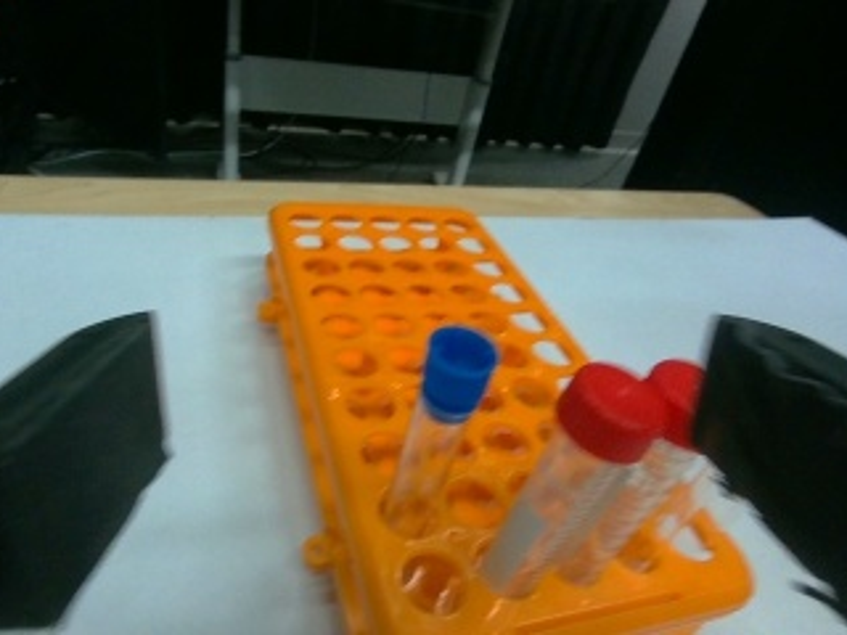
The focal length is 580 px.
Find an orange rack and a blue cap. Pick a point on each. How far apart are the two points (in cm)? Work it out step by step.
Orange rack: pixel (387, 271), depth: about 28.3 cm
Blue cap: pixel (461, 363), depth: about 13.4 cm
Gap in the image plane: about 3.6 cm
Depth gap = 28.3 - 13.4 = 14.9 cm
Straight-line distance = sqrt(gap in the image plane^2 + depth gap^2) = sqrt(3.6^2 + 14.9^2) = 15.3 cm
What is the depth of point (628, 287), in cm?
41.1
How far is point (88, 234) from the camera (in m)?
0.35
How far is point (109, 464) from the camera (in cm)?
7.2
